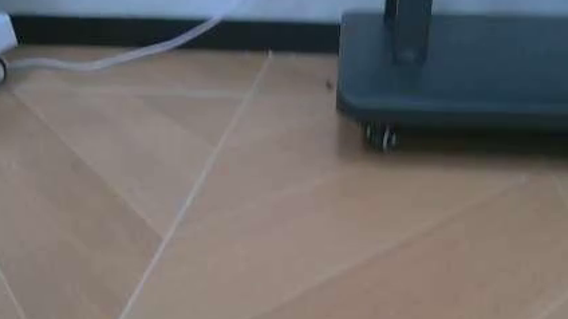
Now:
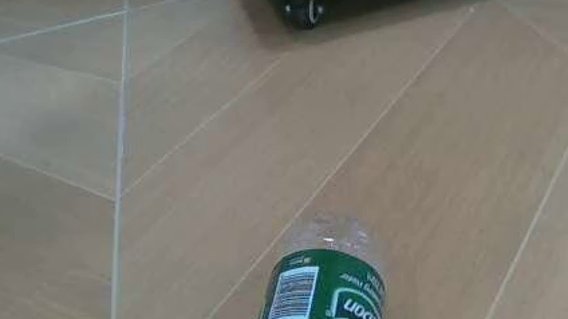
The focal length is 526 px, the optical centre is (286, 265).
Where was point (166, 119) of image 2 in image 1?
[234, 189]
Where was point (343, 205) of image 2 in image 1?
[330, 299]
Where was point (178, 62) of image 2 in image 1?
[266, 147]
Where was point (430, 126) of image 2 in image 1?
[434, 261]
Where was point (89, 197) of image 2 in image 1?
[147, 229]
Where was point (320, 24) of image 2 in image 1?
[392, 151]
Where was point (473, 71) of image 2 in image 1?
[496, 228]
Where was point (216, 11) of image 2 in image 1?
[316, 116]
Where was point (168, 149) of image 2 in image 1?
[223, 212]
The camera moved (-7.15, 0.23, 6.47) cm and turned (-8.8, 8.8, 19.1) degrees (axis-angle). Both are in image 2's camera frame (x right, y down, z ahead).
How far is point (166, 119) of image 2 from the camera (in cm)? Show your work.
Same point in image 1: (234, 189)
Lens distortion: small
Corrected for the turn = (234, 189) rotated by (8.8, -8.8, -19.1) degrees = (111, 138)
Shift in x = 111 - 166 = -55 px
Pixels from centre = 111 - 286 = -175 px
Depth = (focal length * move right - pixels from centre * move ahead) / shift = (526 * (-7.15) - (-175) * 6.47) / (-55) = (-3760.9 - (-1132.25)) / (-55) = -2628.65 / (-55) = 47.8 cm
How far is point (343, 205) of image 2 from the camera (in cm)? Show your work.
Same point in image 1: (330, 299)
Lens distortion: small
Corrected for the turn = (330, 299) rotated by (8.8, -8.8, -19.1) degrees = (246, 216)
Shift in x = 246 - 343 = -97 px
Pixels from centre = 246 - 286 = -40 px
Depth = (focal length * move right - pixels from centre * move ahead) / shift = (526 * (-7.15) - (-40) * 6.47) / (-97) = (-3760.9 - (-258.8)) / (-97) = -3502.1 / (-97) = 36.1 cm
